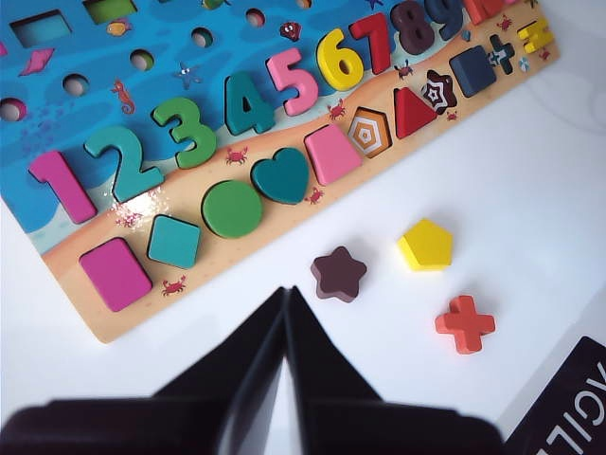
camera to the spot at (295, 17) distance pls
0.284 meters
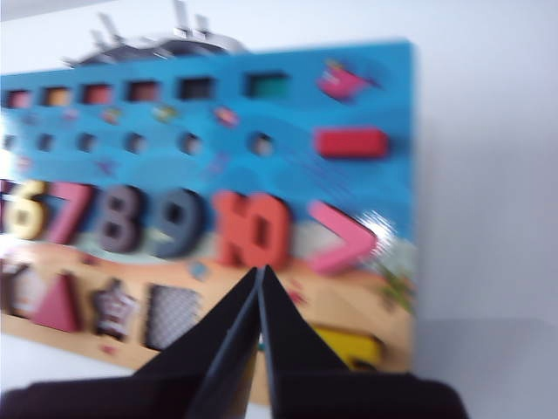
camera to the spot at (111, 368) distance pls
0.224 meters
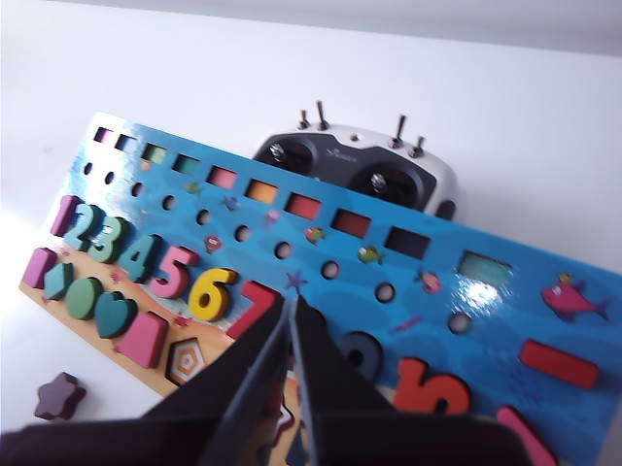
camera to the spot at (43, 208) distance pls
0.482 meters
